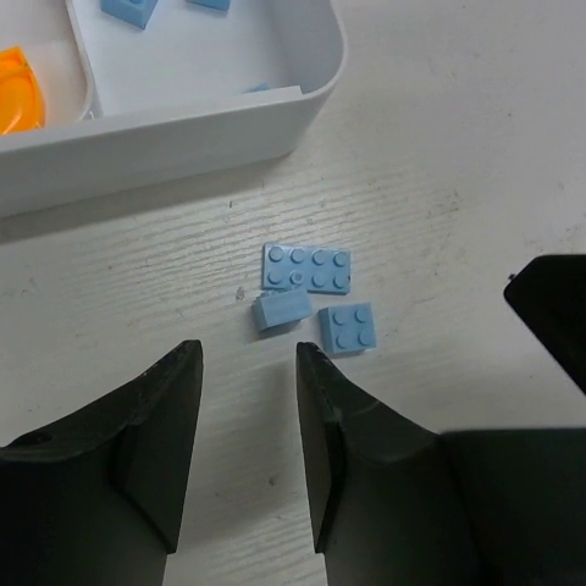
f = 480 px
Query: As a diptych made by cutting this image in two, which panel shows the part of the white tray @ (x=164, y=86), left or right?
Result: left
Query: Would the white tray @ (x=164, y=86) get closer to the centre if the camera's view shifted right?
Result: no
